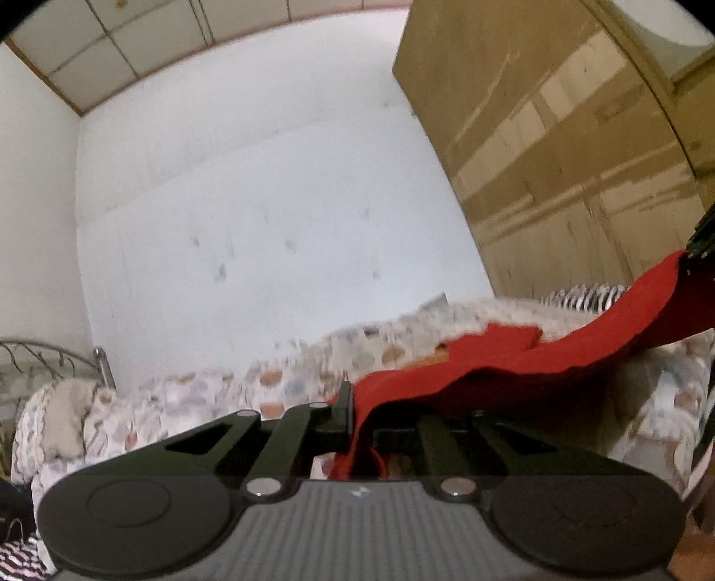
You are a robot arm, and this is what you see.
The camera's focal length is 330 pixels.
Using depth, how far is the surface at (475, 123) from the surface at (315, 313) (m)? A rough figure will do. Somewhere around 1.26 metres.
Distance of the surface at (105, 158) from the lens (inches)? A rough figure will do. Estimated at 65 inches.
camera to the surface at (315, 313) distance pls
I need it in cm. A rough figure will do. The surface at (315, 313) sits about 172 centimetres away.
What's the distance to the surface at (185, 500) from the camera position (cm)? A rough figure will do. The surface at (185, 500) sits about 5 centimetres away.
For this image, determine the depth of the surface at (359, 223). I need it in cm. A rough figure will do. Estimated at 177 centimetres.
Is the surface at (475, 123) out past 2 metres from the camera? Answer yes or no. No
